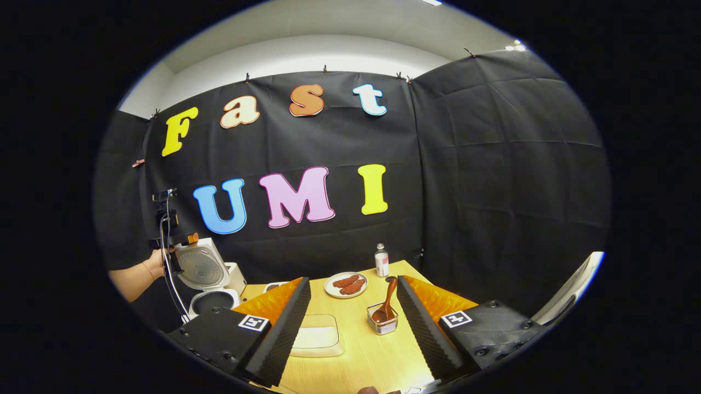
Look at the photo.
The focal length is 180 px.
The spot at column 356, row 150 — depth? 925 millimetres
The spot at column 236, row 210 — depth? 767 millimetres
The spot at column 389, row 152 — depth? 984 millimetres
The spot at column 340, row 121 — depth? 885 millimetres
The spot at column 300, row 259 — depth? 892 millimetres
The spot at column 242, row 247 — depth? 789 millimetres
